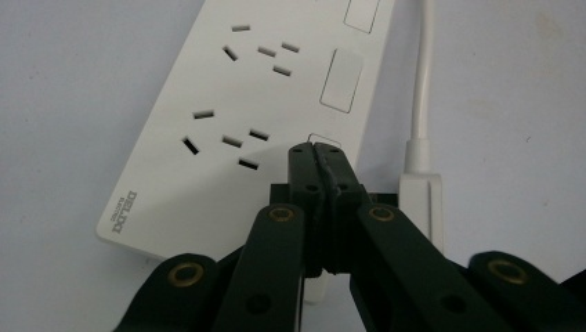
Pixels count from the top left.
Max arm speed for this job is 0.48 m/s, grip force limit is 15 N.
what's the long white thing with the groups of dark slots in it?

It's a power strip.

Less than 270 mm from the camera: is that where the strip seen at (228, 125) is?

yes

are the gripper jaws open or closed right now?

Closed, or very nearly so.

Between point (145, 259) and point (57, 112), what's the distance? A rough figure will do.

around 77 mm

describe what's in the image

A dark robot gripper is in front of a white multi-socket power strip on a pale surface, with a white cable to its right.

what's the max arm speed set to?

0.48 m/s

